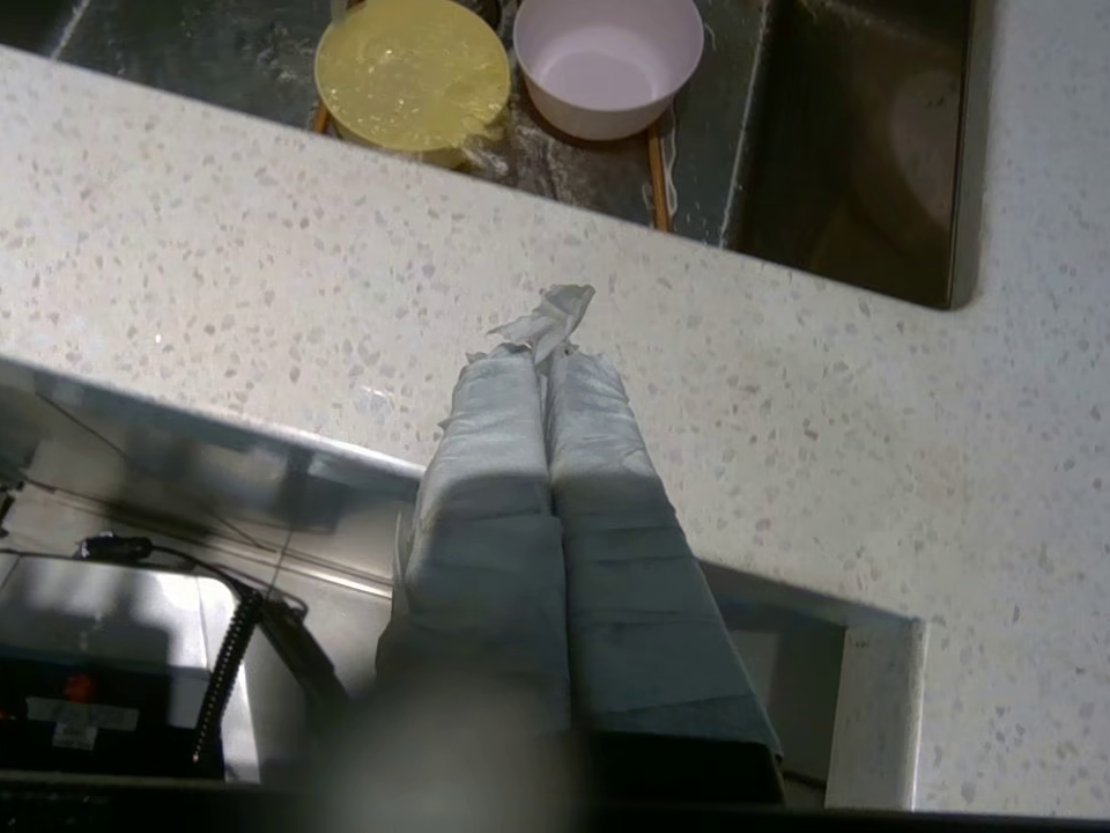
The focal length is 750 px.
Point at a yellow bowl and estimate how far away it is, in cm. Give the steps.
Location: (411, 56)
Edge pixels: (316, 49), (507, 97)
Apparent size = sqrt((507 - 316)^2 + (97 - 49)^2) = 197 px
Real size: about 12.3 cm
Depth = focal length * real size / apparent size = 750 * 12.3 / 197 = 46.8 cm
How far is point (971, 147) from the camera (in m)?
0.269
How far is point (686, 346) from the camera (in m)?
0.231
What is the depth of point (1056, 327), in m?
0.240
